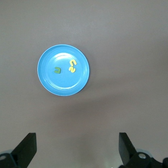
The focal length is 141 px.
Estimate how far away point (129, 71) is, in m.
0.563
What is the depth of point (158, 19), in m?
0.526
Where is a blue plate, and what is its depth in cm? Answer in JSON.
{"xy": [48, 81], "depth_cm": 55.2}
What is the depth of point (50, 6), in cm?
51.1
